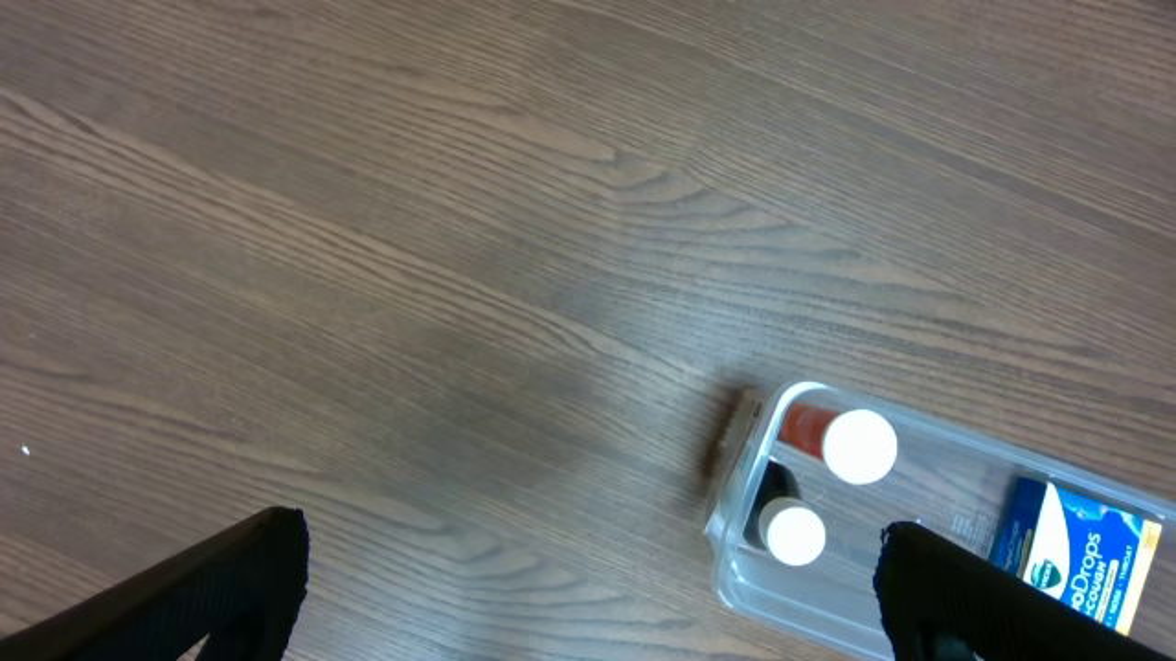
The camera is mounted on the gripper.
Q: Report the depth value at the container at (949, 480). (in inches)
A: Looks like 16.5 inches.
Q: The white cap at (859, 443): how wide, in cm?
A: My estimate is 3.5 centimetres.
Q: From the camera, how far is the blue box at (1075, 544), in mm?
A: The depth is 374 millimetres.
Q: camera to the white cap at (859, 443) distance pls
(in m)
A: It's roughly 0.277 metres from the lens.
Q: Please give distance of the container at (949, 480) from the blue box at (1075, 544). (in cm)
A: The distance is about 7.6 centimetres.
